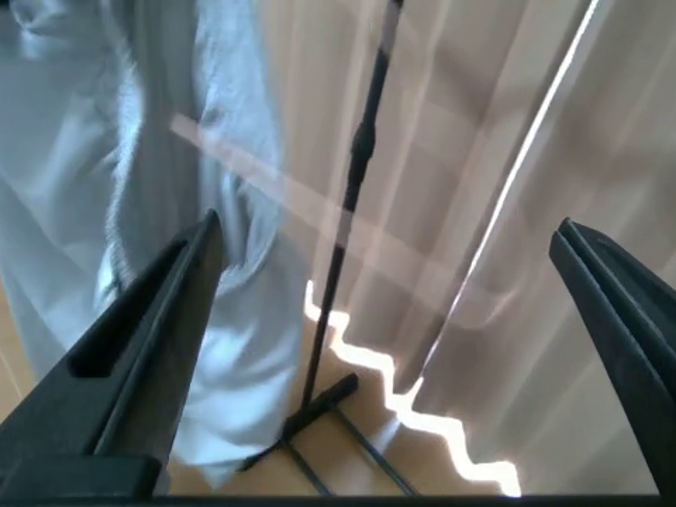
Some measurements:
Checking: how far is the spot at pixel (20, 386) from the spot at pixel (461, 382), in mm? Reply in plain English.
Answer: Looks like 1066 millimeters.
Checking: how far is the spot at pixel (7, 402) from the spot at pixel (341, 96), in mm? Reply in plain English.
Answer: Looks like 1053 millimeters.
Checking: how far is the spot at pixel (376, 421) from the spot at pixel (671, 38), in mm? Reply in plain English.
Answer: Looks like 968 millimeters.
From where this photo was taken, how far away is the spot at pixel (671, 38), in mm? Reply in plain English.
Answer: About 518 millimeters.
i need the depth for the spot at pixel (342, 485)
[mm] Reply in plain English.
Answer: Approximately 1032 millimeters.
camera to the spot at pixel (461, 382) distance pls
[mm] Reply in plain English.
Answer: It's about 1055 millimeters away.
